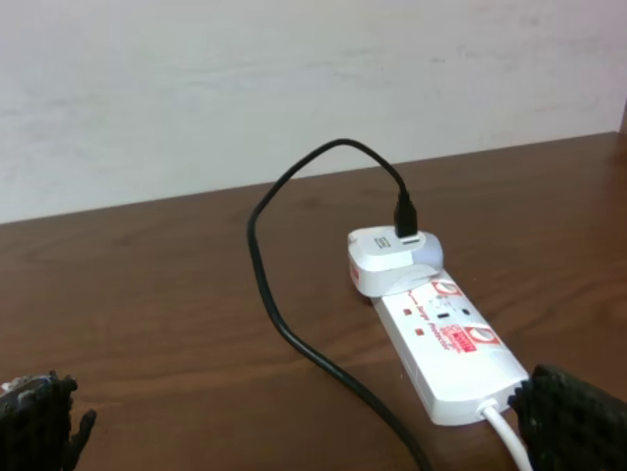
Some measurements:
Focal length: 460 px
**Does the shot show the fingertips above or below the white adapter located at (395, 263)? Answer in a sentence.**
The fingertips appear below the white adapter located at (395, 263) in the shot.

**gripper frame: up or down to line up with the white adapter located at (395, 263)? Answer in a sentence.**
In the gripper frame, pointing straight at the white adapter located at (395, 263) requires the gripper to move down.

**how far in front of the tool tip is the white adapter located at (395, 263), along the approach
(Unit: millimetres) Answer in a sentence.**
The fingertips would come level with the white adapter located at (395, 263) after a forward move of 232 millimetres.

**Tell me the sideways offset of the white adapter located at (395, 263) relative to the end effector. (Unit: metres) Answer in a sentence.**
The side offset from the fingertips to the white adapter located at (395, 263) works out to 0.081 metres right.

